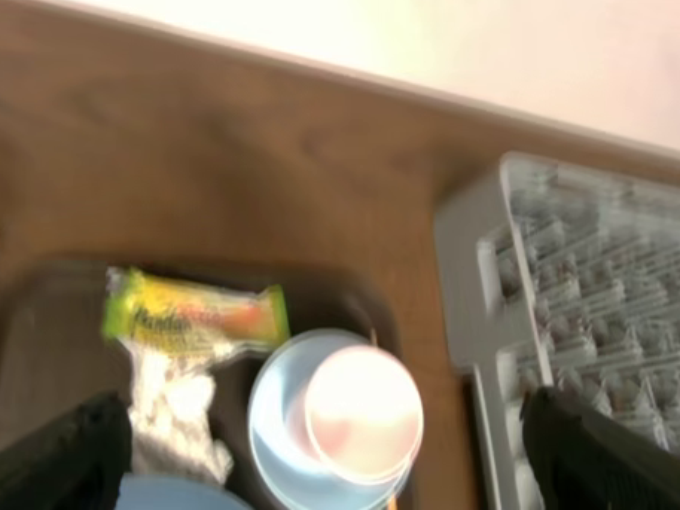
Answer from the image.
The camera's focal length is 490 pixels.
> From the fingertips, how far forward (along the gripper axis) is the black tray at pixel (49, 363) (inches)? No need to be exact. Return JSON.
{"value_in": 7}
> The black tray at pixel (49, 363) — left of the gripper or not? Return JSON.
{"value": true}
